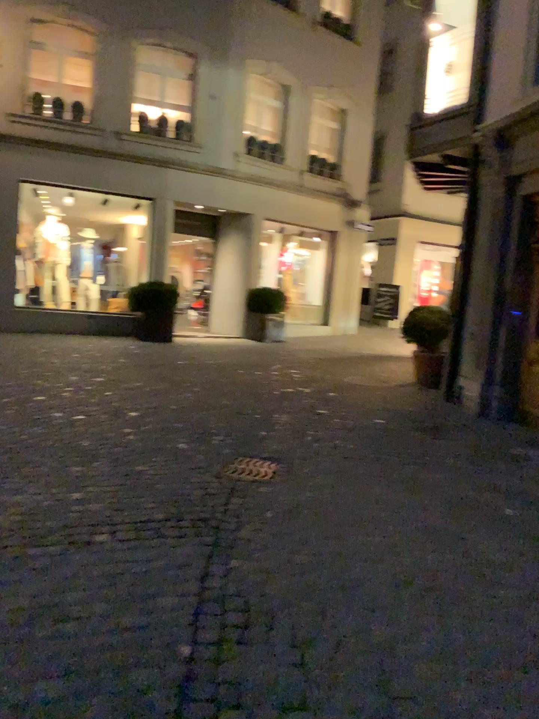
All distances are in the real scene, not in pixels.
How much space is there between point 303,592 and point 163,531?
0.89 metres

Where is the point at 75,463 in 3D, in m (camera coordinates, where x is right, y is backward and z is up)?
(-1.30, -4.01, -0.75)

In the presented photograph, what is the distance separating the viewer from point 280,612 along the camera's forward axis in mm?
2443

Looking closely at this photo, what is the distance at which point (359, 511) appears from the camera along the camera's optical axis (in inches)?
142

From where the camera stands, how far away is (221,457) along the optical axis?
15.0ft

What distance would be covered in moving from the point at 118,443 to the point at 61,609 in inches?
91.4

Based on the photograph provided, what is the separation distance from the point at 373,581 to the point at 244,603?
64 cm

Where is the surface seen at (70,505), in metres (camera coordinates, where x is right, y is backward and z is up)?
(-1.11, -3.33, -0.86)

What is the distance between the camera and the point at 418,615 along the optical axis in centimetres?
248

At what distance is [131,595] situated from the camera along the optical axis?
8.13ft

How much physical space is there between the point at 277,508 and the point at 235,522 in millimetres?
351

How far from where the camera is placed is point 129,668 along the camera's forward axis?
6.64ft

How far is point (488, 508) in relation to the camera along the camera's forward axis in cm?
376

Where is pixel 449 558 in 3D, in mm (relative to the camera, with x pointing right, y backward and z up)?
(917, -3023, -1051)

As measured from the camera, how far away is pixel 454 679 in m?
2.07

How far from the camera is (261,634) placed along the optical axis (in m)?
2.28
